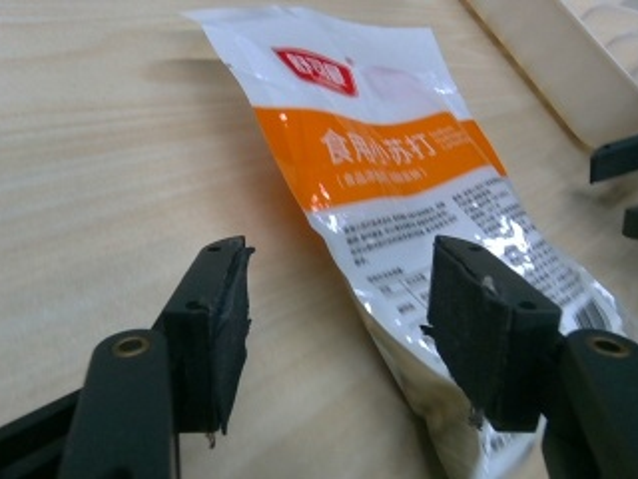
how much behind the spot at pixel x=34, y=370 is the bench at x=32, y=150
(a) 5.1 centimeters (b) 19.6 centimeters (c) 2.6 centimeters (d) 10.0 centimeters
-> c
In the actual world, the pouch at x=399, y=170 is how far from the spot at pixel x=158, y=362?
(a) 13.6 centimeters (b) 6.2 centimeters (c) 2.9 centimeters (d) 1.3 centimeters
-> a
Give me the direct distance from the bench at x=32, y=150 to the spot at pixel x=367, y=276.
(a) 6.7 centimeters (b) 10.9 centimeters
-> b
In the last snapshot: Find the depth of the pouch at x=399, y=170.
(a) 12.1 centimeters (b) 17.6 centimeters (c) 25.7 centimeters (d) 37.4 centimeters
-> b
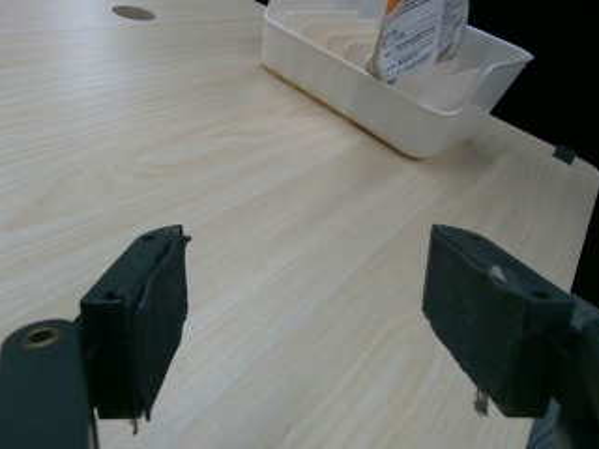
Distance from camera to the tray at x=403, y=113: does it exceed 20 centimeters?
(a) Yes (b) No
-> a
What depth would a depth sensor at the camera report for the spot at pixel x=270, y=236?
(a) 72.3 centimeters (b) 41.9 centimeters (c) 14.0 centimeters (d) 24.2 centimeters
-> d
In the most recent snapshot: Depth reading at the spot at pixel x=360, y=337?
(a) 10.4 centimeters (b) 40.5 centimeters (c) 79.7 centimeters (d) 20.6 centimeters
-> d
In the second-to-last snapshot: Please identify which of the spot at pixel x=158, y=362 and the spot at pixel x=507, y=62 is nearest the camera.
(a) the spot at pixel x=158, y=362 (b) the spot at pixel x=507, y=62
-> a
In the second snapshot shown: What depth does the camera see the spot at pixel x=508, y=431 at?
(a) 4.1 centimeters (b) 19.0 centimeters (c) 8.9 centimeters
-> b
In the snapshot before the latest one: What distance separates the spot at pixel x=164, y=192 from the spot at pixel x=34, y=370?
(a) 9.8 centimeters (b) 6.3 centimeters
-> b
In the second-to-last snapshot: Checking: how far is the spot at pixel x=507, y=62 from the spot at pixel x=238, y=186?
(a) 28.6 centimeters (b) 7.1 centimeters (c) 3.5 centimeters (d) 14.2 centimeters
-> a
